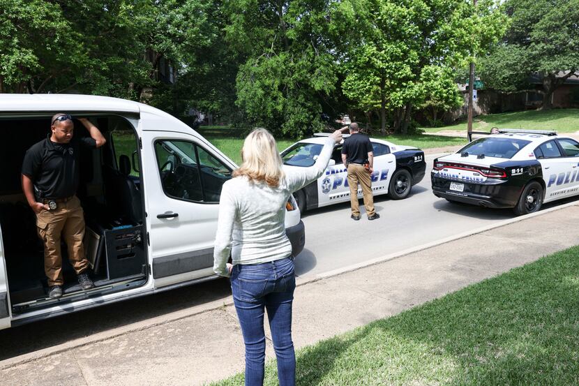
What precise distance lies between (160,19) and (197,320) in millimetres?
25225

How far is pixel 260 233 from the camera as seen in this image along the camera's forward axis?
3123 mm

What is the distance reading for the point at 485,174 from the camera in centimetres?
943

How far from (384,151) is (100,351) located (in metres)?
8.31

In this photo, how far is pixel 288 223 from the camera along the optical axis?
6.33 metres

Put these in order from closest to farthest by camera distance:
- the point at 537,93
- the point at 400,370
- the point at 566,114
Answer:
the point at 400,370 < the point at 566,114 < the point at 537,93

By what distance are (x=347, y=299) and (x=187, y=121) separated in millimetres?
33122

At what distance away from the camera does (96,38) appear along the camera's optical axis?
19781 millimetres

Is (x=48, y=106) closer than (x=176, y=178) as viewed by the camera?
Yes

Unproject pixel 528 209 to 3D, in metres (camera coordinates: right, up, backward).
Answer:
(4.83, -0.34, -9.96)

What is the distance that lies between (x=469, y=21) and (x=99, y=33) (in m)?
20.1

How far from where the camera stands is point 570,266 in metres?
6.14

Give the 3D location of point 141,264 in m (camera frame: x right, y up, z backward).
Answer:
(-1.63, -0.78, -5.43)

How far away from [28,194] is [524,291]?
5175 mm

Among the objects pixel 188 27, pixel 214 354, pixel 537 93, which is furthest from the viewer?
pixel 537 93

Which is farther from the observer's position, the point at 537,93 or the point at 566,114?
the point at 537,93

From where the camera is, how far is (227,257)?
312 centimetres

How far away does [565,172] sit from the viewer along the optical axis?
1045cm

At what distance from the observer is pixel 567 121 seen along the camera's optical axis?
3938 cm

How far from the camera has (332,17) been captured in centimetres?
2734

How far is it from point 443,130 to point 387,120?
16.5 ft

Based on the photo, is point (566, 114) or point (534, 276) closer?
point (534, 276)

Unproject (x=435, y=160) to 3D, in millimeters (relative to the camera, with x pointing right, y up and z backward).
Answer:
(3109, 683, -10477)
